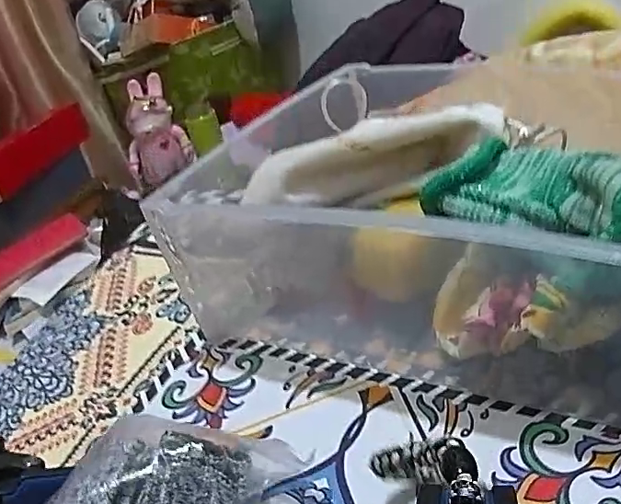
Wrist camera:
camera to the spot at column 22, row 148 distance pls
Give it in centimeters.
107.1
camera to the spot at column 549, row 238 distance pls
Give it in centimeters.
13.6
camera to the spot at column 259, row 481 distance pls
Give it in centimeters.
17.7
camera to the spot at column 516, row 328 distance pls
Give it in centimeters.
16.0
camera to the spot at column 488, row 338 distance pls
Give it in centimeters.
17.0
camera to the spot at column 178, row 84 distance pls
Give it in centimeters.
160.2
